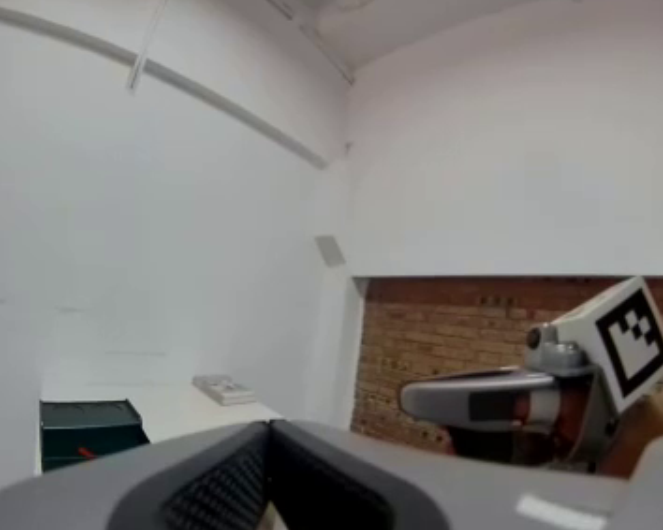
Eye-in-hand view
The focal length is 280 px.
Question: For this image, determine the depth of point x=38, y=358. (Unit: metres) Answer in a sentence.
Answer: Point x=38, y=358 is at a depth of 0.580 m.

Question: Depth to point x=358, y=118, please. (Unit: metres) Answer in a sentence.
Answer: The camera depth at point x=358, y=118 is 1.979 m.

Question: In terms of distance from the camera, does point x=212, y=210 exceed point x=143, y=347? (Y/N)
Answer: Y

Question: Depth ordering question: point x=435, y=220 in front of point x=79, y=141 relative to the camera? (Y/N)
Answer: N

